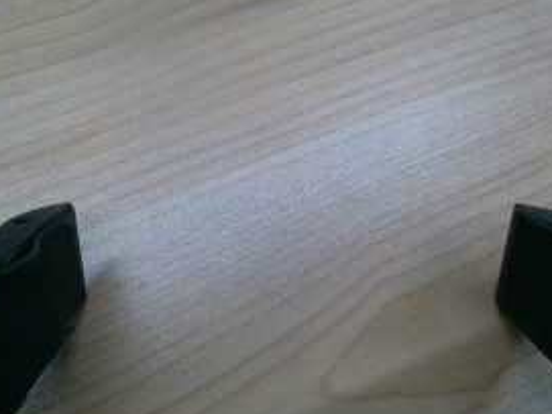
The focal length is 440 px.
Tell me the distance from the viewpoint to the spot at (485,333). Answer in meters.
0.099 m
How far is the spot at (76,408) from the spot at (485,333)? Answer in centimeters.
8.7 cm
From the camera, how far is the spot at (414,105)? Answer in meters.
0.124 m
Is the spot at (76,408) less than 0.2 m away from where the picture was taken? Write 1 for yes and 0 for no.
1
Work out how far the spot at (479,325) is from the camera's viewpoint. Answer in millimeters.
100 mm
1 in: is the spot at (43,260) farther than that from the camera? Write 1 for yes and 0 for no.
1
